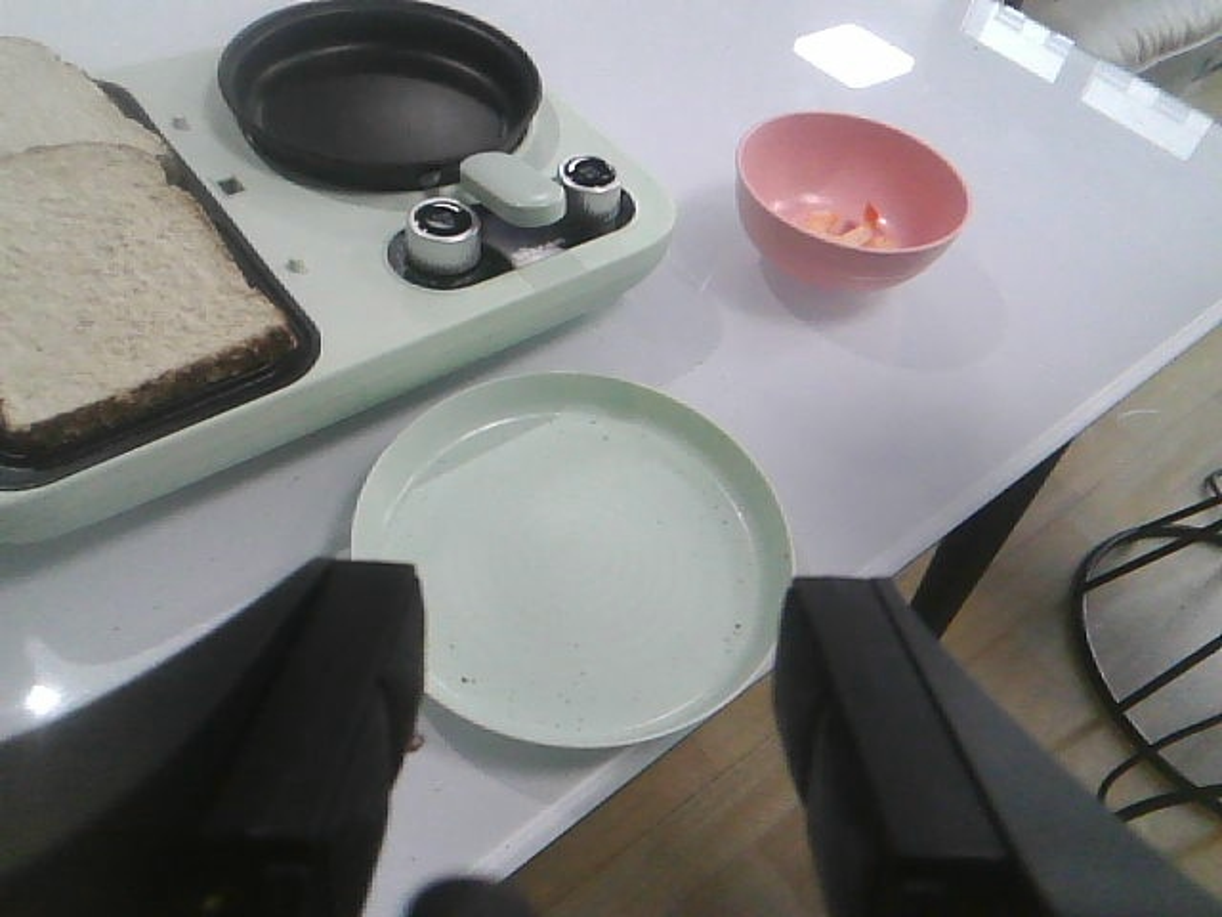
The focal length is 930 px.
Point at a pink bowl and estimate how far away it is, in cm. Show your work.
Pixel: (808, 163)
Endpoints: (737, 201), (969, 201)
Apparent size = 969 - 737 = 232 px
Actual size ~ 13.5 cm
Depth = focal length * actual size / apparent size = 930 * 13.5 / 232 = 54.1 cm
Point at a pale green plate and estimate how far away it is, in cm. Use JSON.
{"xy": [596, 543], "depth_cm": 41.4}
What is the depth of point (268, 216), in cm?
44.4
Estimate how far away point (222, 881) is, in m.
0.07
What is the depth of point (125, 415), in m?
0.36
